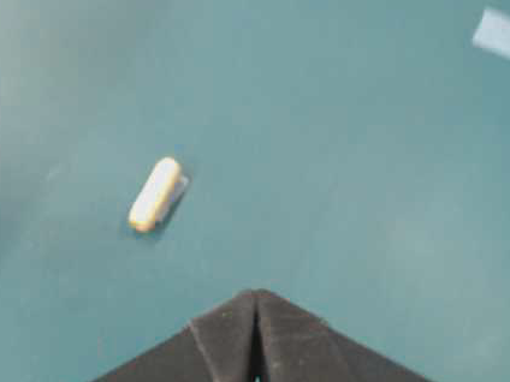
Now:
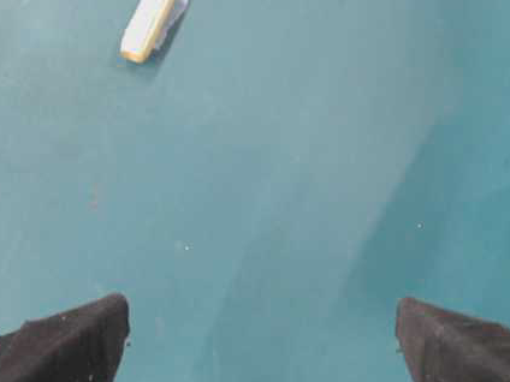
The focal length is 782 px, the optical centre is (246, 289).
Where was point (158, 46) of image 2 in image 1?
[161, 218]
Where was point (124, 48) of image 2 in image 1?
[132, 219]
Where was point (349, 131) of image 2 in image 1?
[327, 293]
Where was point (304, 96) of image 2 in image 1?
[287, 263]
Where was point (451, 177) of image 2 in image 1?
[418, 334]
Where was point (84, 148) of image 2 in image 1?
[93, 303]
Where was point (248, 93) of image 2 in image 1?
[238, 259]
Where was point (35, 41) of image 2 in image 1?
[55, 212]
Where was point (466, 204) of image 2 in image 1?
[432, 358]
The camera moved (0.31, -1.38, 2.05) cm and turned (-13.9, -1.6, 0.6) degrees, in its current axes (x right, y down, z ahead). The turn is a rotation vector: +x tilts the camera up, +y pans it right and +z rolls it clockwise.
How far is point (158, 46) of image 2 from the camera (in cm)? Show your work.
In image 1: (161, 218)
Lens distortion: small
Corrected for the turn = (161, 218) rotated by (13.9, 1.6, -0.6) degrees = (177, 20)
Shift in y = 20 - 46 = -26 px
Pixels from centre = 20 - 289 = -269 px
Depth = (focal length × move down - pixels from centre × move ahead) / shift = (782 × (-1.38) - (-269) × 2.05) / (-26) = (-1079.16 - (-551.45)) / (-26) = -527.71 / (-26) = 20.3 cm
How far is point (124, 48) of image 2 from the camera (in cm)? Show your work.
In image 1: (132, 219)
Lens distortion: small
Corrected for the turn = (132, 219) rotated by (13.9, 1.6, -0.6) degrees = (147, 21)
Shift in y = 21 - 48 = -27 px
Pixels from centre = 21 - 289 = -268 px
Depth = (focal length × move down - pixels from centre × move ahead) / shift = (782 × (-1.38) - (-268) × 2.05) / (-27) = (-1079.16 - (-549.4)) / (-27) = -529.76 / (-27) = 19.6 cm
